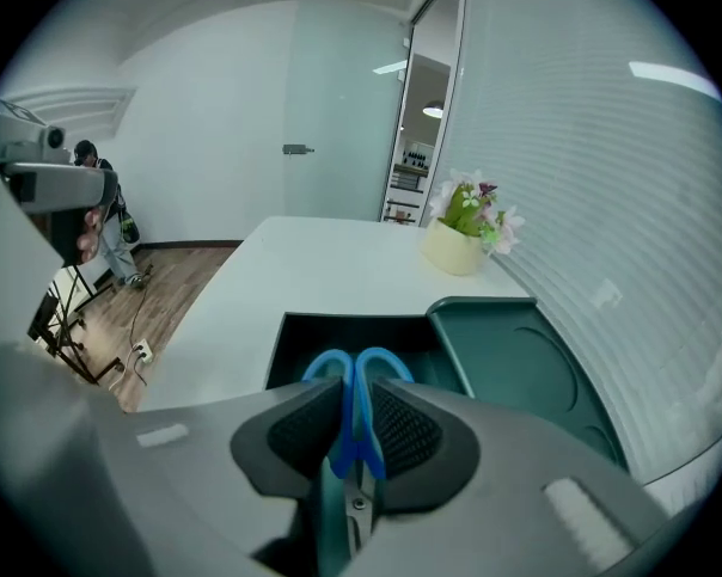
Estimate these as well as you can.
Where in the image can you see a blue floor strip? The camera can't see the blue floor strip from here.
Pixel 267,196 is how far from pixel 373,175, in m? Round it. Approximately 1.0 m.
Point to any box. 299,342
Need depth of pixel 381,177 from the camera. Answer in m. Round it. Approximately 1.6 m.
